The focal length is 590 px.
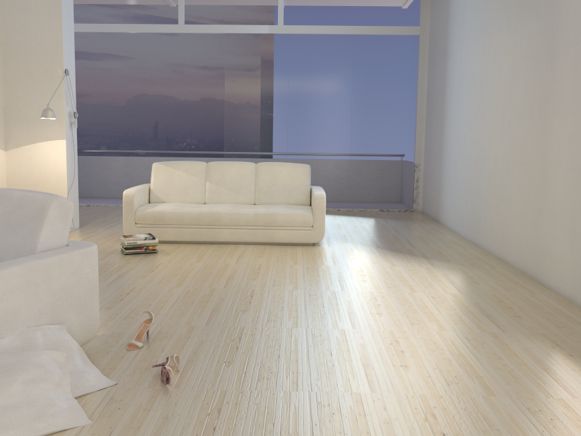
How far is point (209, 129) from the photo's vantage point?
50.0 feet

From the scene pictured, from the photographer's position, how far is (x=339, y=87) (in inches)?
360

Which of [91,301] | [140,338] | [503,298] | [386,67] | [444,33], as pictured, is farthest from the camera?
[386,67]

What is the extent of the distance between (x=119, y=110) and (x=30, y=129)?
282 inches

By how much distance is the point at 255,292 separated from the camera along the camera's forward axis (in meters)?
4.37

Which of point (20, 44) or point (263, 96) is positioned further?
point (263, 96)

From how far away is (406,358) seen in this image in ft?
10.2

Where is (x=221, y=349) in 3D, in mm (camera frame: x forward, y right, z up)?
(3190, -375, -710)

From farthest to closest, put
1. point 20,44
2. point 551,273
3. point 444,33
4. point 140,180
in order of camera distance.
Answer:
1. point 140,180
2. point 444,33
3. point 20,44
4. point 551,273

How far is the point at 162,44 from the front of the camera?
14126 mm

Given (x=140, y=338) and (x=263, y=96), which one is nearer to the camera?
(x=140, y=338)

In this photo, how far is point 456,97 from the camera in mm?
7376

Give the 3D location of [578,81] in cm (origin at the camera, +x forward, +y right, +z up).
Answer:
(420, 204, 97)

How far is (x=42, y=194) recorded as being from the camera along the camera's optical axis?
2.93 metres

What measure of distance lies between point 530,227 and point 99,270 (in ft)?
12.1

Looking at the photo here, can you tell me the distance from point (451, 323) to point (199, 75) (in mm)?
12393

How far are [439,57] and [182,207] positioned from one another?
4.37 meters

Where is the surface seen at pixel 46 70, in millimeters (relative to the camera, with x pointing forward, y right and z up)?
(6603, -2769, 1680)

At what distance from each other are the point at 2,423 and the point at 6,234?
1047mm

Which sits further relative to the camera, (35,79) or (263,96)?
(263,96)

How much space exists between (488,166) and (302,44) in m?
4.09

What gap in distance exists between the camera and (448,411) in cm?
252

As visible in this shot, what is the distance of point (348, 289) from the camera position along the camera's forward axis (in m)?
4.50
